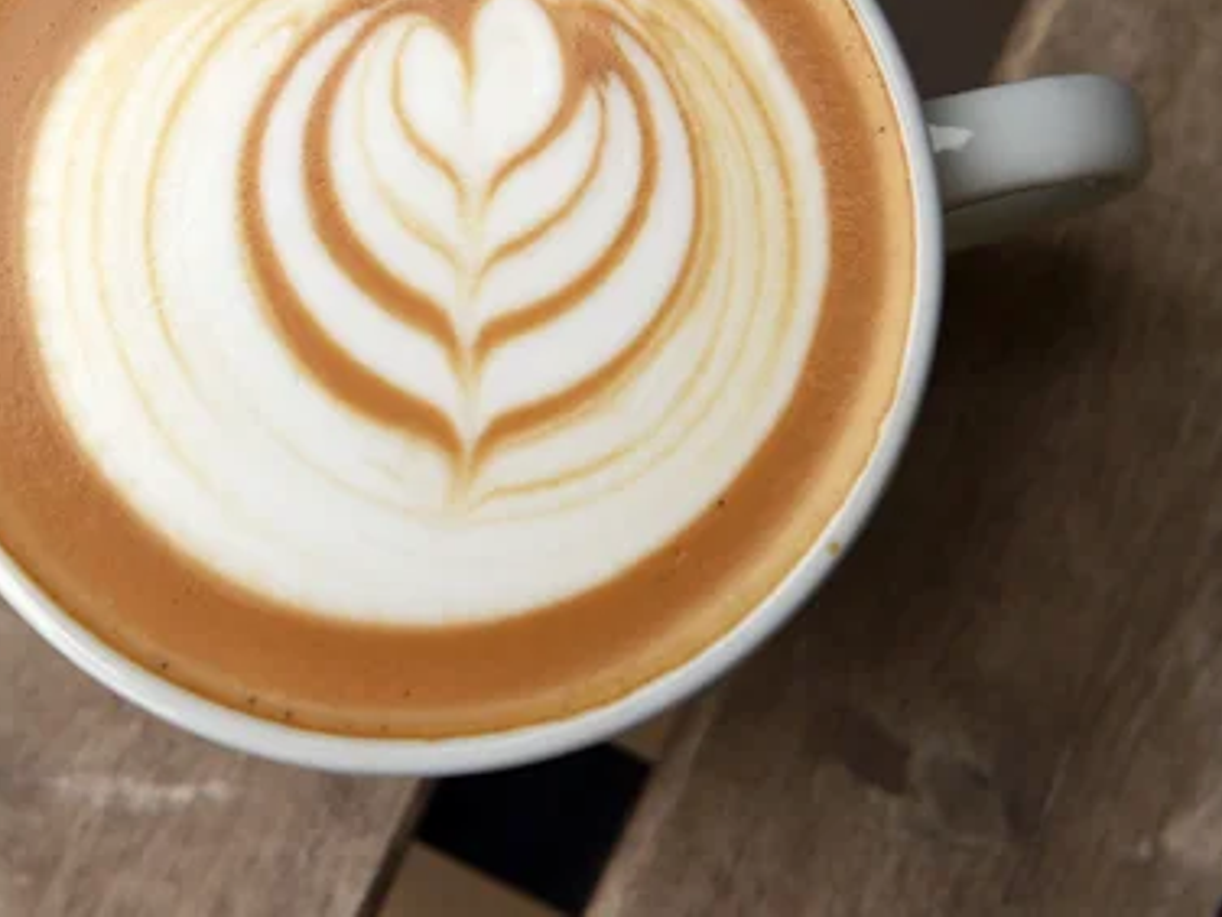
How much distance separates the camera from the white ceramic cup near (947, 177) (centimeters)?
Answer:
approximately 25.2 centimeters
How wide must the gripper open to fit around the cup handle (centimeters)?
Answer:
approximately 1.3 centimeters
The coffee cup near (450, 138) — depth (centimeters)?
Answer:
approximately 24.3 centimeters
